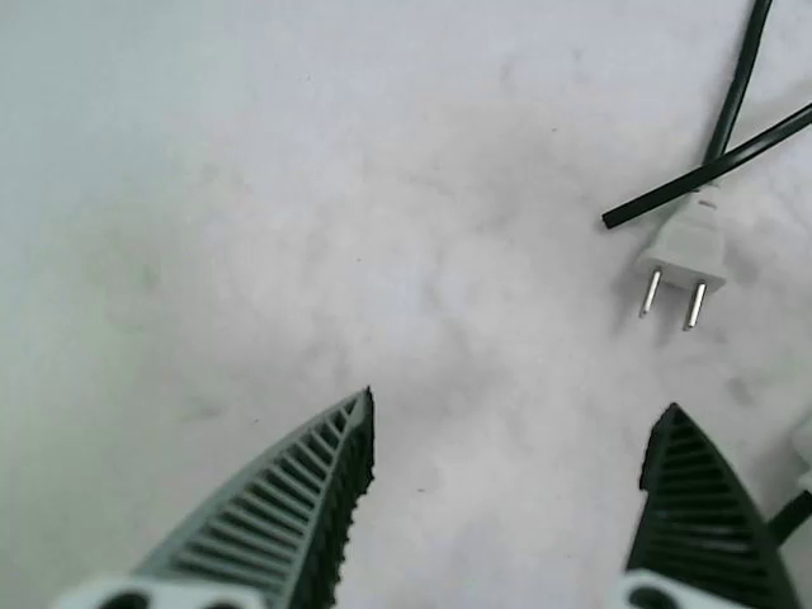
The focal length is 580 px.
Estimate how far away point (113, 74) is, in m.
0.192
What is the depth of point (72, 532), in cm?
16.5
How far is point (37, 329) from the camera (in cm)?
17.9
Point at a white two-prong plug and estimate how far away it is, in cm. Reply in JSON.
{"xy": [683, 256], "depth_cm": 15.2}
